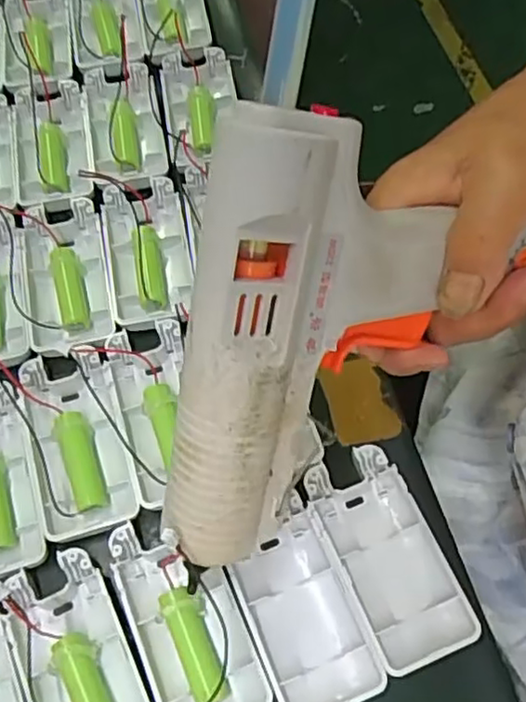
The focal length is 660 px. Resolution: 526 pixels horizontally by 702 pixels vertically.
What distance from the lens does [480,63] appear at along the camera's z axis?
4.880ft

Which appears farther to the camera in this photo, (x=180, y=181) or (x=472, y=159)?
(x=180, y=181)

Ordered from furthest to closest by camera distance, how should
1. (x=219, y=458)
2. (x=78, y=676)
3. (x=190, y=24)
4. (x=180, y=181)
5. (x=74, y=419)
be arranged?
(x=190, y=24) > (x=180, y=181) > (x=74, y=419) > (x=78, y=676) > (x=219, y=458)

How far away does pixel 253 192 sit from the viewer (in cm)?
20.7

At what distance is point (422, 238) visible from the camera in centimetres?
25.1

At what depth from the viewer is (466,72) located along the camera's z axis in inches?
57.86

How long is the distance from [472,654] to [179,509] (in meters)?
0.140

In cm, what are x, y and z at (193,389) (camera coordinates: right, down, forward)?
(-2.5, 1.4, 23.6)

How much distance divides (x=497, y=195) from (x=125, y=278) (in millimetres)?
208

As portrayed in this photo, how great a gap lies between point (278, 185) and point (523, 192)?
9.4 centimetres

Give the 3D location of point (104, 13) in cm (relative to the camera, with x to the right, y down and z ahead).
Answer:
(-10.4, -22.0, 43.9)

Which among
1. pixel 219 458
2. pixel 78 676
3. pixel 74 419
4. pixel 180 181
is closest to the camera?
pixel 219 458

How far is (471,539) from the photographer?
1.121 ft

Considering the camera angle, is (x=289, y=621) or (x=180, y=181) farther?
(x=180, y=181)

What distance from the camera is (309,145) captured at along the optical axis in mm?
204

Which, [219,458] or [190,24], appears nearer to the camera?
[219,458]

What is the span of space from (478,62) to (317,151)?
4.826ft

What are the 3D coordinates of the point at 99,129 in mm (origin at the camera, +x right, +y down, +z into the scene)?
(-99, -133, 403)

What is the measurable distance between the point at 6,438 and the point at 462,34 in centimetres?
147.8

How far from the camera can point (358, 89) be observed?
4.542 feet

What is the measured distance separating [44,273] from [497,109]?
0.787 ft

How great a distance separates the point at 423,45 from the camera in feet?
4.708

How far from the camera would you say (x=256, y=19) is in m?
1.146
